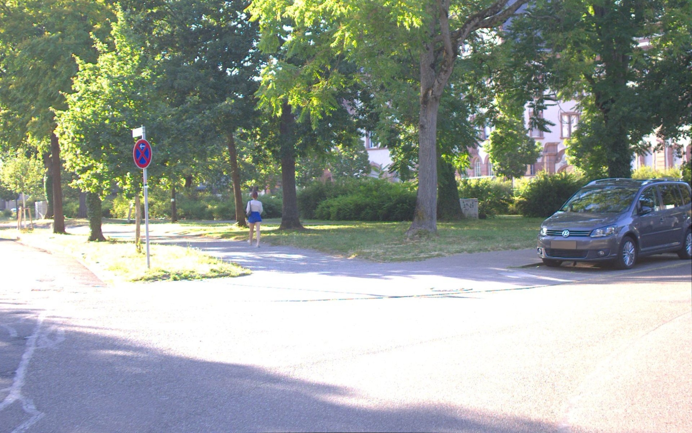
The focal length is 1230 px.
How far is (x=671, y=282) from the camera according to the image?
19394 mm

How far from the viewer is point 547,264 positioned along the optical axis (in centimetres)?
2378

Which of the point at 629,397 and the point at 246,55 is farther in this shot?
the point at 246,55

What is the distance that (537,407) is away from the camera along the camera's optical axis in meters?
8.55

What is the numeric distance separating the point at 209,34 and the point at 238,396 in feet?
116

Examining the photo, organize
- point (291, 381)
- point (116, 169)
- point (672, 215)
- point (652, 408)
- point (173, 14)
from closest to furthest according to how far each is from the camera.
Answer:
point (652, 408)
point (291, 381)
point (672, 215)
point (116, 169)
point (173, 14)

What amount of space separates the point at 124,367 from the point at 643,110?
31.7 meters

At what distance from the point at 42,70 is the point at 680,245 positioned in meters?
26.1

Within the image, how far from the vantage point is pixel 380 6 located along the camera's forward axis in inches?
1060

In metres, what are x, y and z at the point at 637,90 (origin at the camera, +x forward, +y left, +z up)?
(42.53, -10.10, 4.15)

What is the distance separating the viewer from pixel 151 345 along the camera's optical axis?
1242 cm

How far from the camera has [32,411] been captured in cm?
861

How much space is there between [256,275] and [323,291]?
3890 mm

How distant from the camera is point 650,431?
775 centimetres

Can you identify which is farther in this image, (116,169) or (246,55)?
(246,55)

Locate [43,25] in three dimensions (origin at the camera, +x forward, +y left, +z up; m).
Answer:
(44.02, 10.72, 6.59)

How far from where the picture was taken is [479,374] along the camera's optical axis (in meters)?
10.1

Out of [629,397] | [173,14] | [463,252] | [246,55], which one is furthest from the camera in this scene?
[173,14]

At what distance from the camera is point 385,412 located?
842 centimetres

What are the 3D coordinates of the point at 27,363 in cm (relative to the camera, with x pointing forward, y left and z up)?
(1120, 287, -136)

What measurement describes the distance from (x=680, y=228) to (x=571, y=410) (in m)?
16.5

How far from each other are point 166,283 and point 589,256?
7894mm

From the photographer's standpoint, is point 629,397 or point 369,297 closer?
point 629,397
